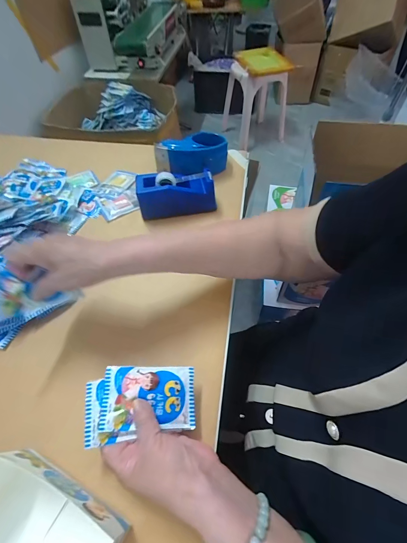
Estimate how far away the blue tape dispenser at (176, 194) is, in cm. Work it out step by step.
Edges: (137, 198), (214, 187)
Physical size ≈ 15.2 cm
Apparent size = √((214 − 137)² + (198 − 187)²) = 78 px
Focal length ≈ 270 px
Depth = focal length × physical size ÷ apparent size = 270 × 15.2 ÷ 78 = 52.6 cm
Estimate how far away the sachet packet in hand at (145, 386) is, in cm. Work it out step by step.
Edges: (101, 400), (194, 399)
Physical size ≈ 10.7 cm
Apparent size = √((194 − 101)² + (400 − 399)²) = 93 px
Depth = focal length × physical size ÷ apparent size = 270 × 10.7 ÷ 93 = 31.1 cm
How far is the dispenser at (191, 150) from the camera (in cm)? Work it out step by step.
Edges: (154, 153), (227, 152)
Physical size ≈ 16.4 cm
Apparent size = √((227 − 154)² + (153 − 152)²) = 73 px
Depth = focal length × physical size ÷ apparent size = 270 × 16.4 ÷ 73 = 60.7 cm
